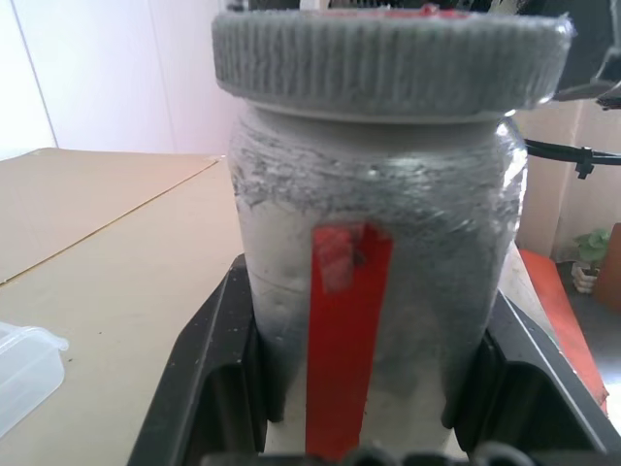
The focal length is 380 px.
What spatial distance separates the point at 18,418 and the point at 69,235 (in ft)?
0.802

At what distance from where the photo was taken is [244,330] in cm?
6.3

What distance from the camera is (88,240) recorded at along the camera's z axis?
14.80 inches

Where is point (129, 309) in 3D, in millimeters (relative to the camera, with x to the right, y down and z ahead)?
(-127, 53, 267)

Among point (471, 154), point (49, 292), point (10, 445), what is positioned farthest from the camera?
point (49, 292)

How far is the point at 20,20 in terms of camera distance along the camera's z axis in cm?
71.8

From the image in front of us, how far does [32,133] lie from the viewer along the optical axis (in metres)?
0.750

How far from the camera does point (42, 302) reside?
27.8 centimetres

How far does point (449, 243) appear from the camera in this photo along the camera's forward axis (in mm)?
54

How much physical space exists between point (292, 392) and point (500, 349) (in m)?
0.035

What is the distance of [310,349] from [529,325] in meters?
0.039

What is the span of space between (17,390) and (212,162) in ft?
1.651

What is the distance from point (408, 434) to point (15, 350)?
190 millimetres

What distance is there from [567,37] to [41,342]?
231mm

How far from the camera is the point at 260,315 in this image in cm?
6.3

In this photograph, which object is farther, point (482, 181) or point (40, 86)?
point (40, 86)

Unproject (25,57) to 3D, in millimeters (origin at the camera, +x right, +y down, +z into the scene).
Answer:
(-552, -342, 729)

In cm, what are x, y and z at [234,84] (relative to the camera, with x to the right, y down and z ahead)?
(-1.1, -2.2, 5.6)

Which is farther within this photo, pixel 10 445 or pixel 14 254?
pixel 14 254

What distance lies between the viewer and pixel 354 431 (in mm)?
67

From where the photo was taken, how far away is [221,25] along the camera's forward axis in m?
0.055

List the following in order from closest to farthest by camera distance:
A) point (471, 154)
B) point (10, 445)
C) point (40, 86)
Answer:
point (471, 154) < point (10, 445) < point (40, 86)

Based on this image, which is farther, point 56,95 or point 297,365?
point 56,95
